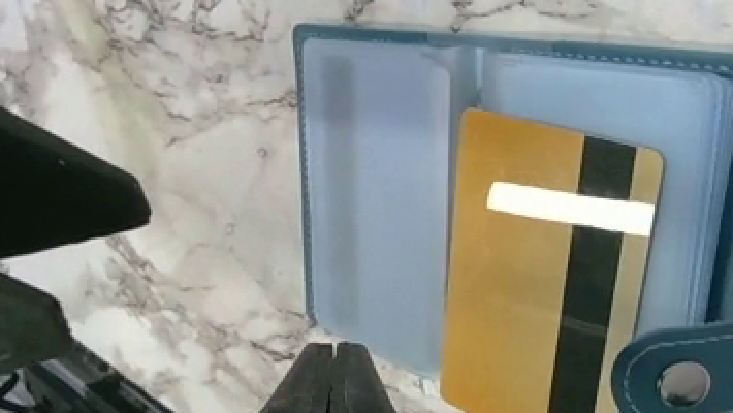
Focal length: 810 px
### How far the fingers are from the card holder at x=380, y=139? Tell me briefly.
My estimate: 9.8 centimeters.

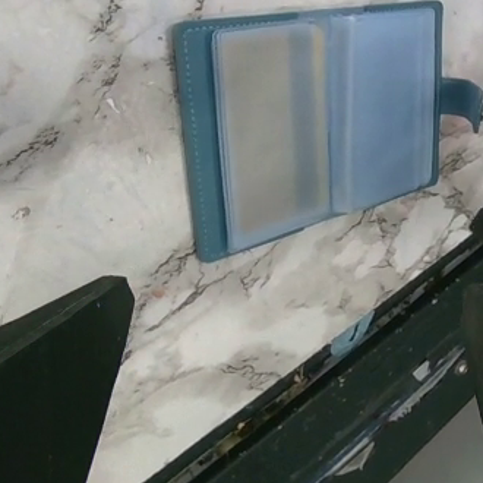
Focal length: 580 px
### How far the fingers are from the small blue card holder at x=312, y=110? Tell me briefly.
My estimate: 13.7 centimeters.

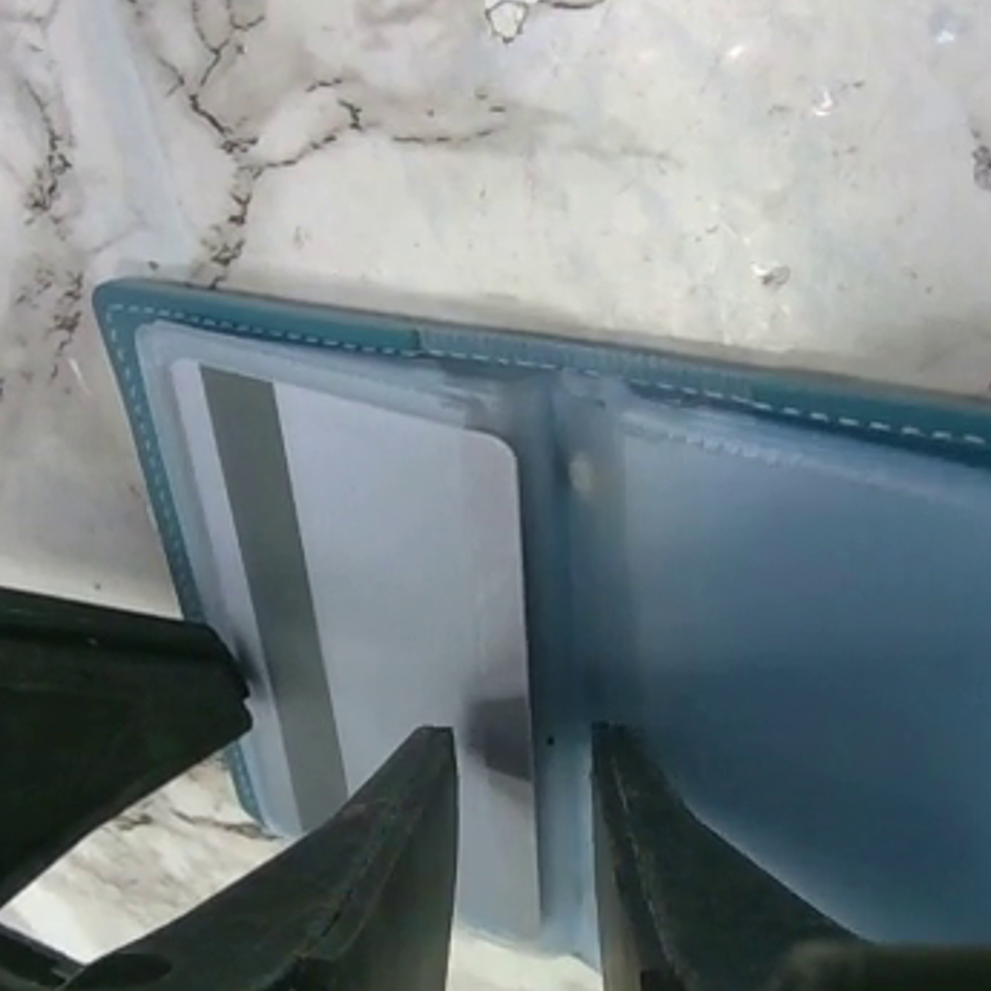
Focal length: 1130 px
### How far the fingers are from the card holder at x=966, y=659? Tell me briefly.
My estimate: 6.1 centimeters.

